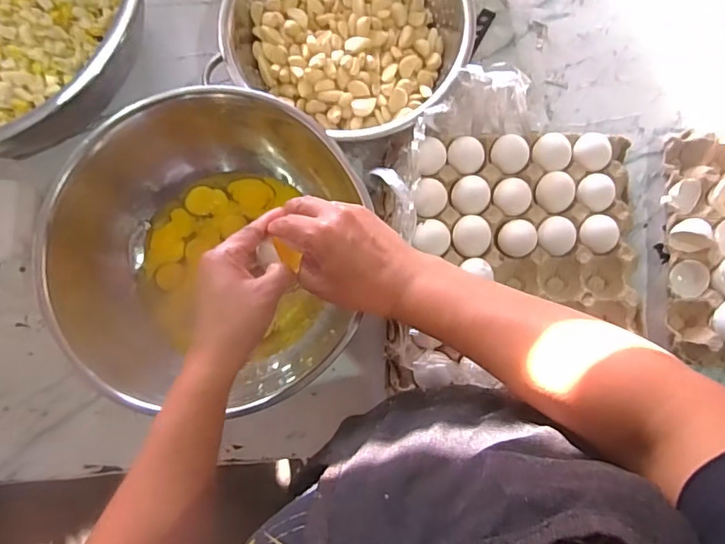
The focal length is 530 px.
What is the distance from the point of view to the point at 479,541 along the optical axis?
22.6cm

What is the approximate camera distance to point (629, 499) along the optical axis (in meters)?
0.222

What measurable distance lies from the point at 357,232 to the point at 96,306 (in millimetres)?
311

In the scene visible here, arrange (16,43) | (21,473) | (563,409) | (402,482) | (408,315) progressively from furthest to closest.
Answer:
(16,43) → (21,473) → (408,315) → (563,409) → (402,482)

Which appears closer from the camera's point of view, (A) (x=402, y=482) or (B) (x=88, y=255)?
(A) (x=402, y=482)

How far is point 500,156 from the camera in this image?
58.1 cm

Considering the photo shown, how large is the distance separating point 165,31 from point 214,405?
0.526 m

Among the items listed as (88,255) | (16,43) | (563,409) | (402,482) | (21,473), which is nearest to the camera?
(402,482)

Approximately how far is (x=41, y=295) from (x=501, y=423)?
44.1 cm

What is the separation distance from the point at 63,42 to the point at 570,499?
744 mm

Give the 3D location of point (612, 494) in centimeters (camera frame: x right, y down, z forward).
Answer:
(11.2, 9.9, 22.3)

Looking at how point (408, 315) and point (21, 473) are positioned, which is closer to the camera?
point (408, 315)

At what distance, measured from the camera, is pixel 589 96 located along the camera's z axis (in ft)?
2.103

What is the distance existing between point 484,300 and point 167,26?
1.898 ft

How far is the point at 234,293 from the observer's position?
406mm

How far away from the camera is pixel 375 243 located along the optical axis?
1.317ft

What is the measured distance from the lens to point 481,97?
56.5 centimetres

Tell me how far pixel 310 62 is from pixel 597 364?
45.8 centimetres

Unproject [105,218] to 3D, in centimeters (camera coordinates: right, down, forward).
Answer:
(-25.2, -5.2, 54.7)

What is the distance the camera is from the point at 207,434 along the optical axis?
0.396 meters

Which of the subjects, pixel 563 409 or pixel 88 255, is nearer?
pixel 563 409

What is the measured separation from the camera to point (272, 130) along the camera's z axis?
556mm

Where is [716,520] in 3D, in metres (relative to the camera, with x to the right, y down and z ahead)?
(0.169, 0.118, 0.234)
